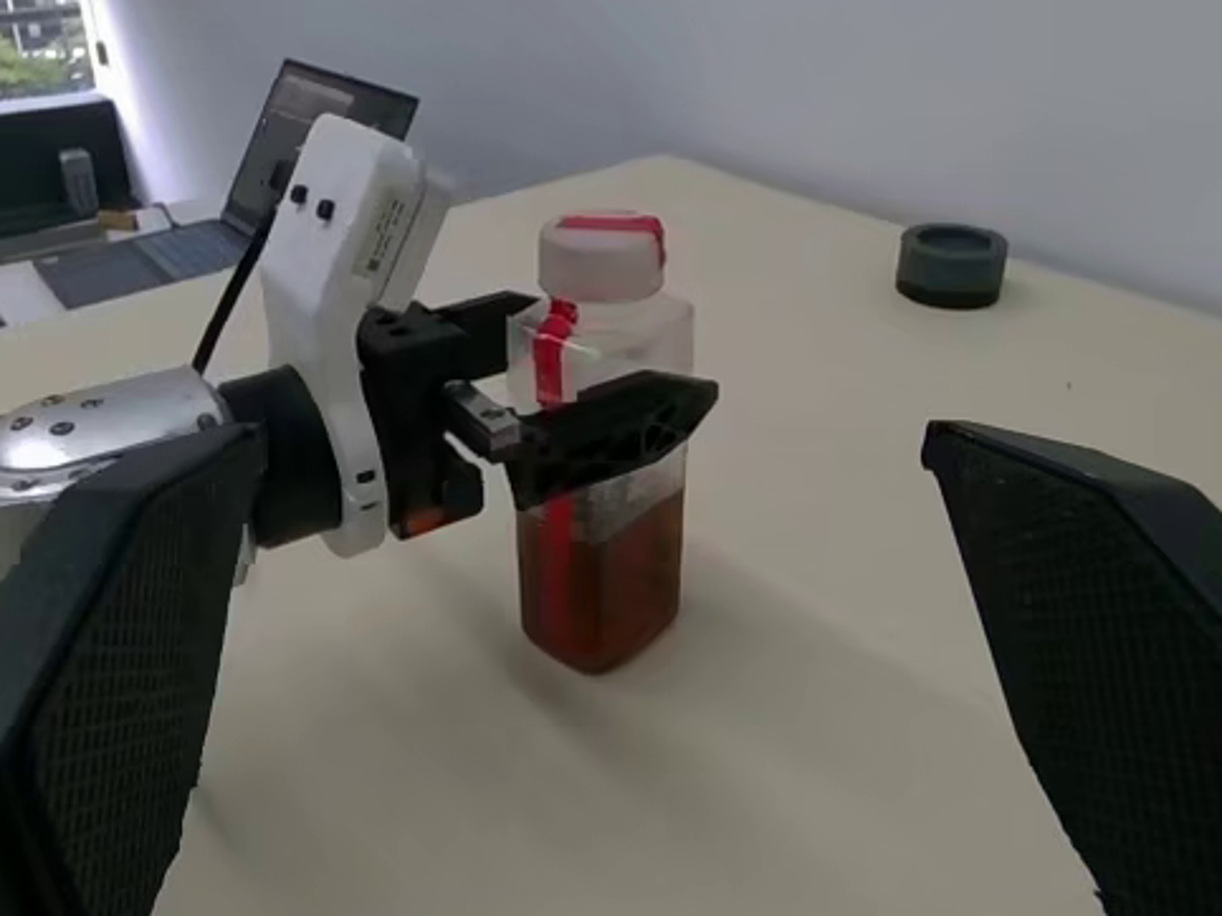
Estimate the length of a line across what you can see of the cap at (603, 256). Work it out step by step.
Physical size ≈ 3.6 cm
Endpoints: (540, 256), (664, 256)
Size in pixels = 664 - 540 = 124 px
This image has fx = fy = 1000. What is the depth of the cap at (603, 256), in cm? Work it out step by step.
Distance = focal length × physical size / size in pixels = 1000 × 3.6 / 124 = 29.0 cm
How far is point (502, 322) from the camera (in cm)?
31.3
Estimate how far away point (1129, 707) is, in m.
0.071
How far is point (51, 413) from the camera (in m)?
0.255
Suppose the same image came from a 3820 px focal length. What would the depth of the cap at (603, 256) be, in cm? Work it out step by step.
Distance = focal length × physical size / size in pixels = 3820 × 3.6 / 124 = 110.9 cm
